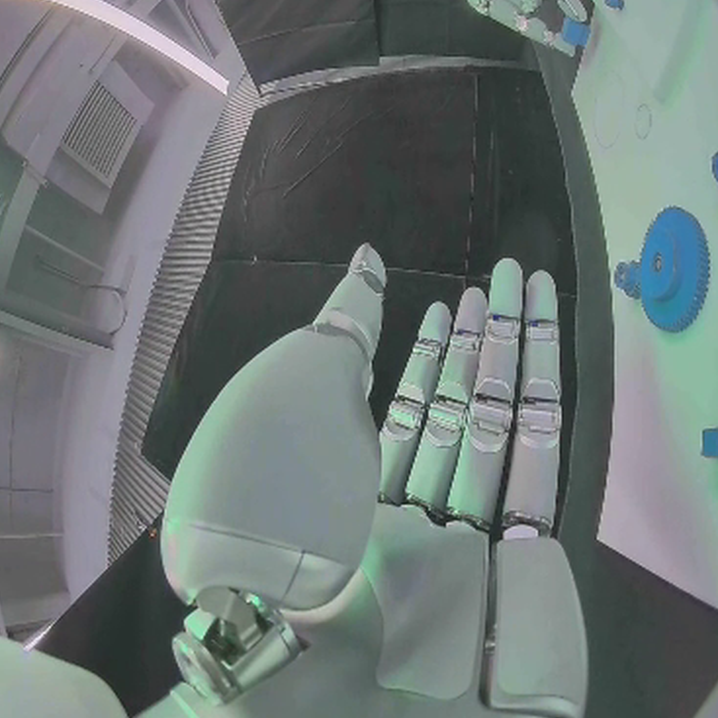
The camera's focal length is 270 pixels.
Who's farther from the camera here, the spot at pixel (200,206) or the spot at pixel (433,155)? the spot at pixel (200,206)
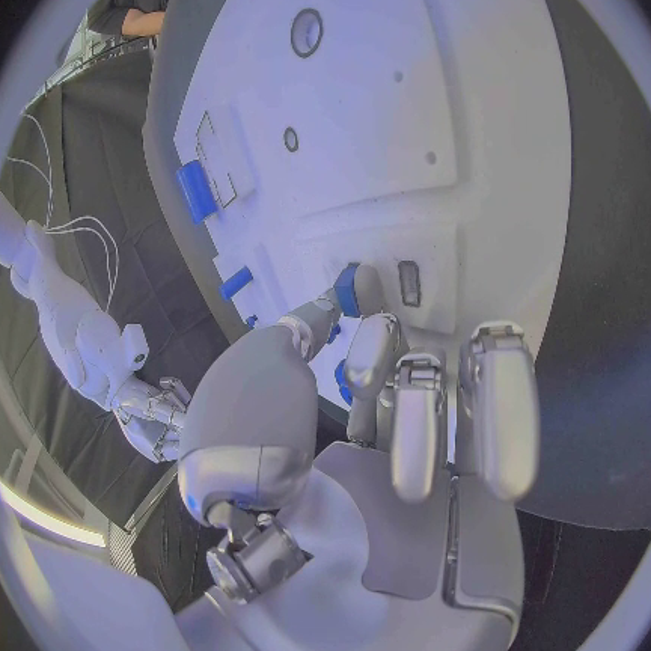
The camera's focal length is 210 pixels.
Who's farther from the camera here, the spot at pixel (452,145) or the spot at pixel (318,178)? the spot at pixel (318,178)
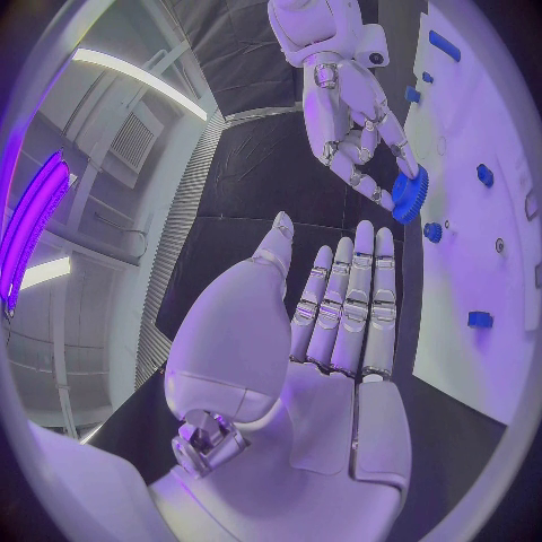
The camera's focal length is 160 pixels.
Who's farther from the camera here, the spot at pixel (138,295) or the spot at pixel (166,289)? the spot at pixel (138,295)
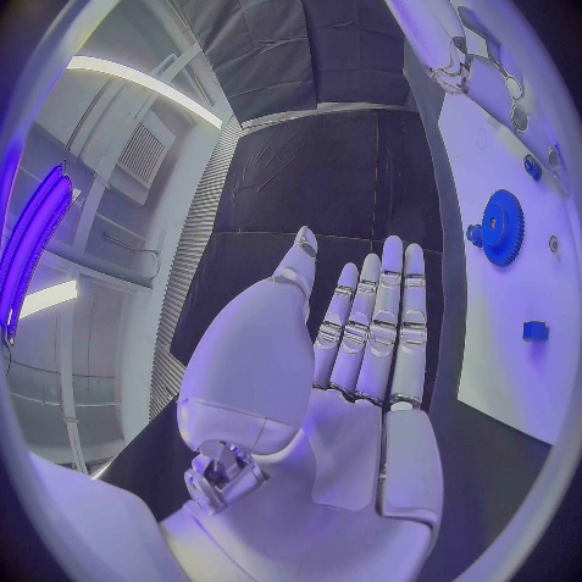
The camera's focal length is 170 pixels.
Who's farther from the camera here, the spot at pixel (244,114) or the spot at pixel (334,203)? the spot at pixel (244,114)
